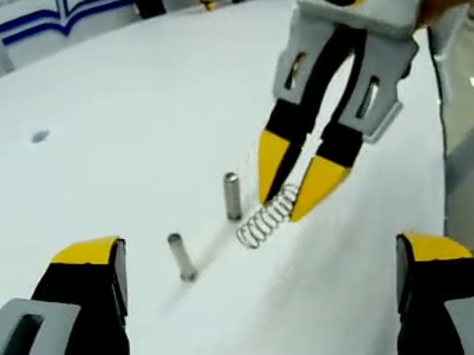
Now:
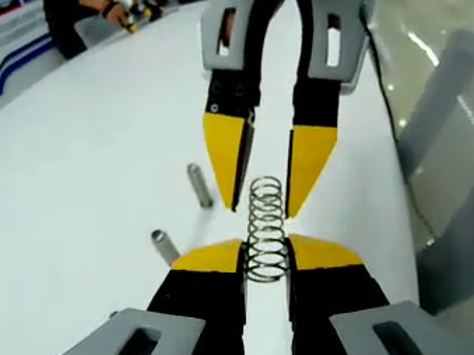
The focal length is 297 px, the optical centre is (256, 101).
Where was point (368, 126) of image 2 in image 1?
[421, 146]
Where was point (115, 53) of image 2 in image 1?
[194, 24]
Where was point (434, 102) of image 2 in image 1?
out of view
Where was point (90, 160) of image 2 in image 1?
[160, 110]
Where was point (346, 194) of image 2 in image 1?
[393, 195]
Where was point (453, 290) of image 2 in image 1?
hidden
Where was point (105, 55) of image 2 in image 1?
[184, 23]
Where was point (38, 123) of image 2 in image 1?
[109, 68]
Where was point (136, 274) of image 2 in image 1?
[187, 218]
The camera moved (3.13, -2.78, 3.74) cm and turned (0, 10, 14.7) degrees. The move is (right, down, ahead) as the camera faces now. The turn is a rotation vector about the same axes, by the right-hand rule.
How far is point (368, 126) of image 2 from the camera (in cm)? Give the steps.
Match in image 1: (421, 146)
Lens distortion: too large to triangulate
Depth by eye: about 39.1 cm
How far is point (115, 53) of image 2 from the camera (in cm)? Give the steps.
Match in image 1: (194, 24)
Lens distortion: too large to triangulate
Depth by eye: about 103.7 cm
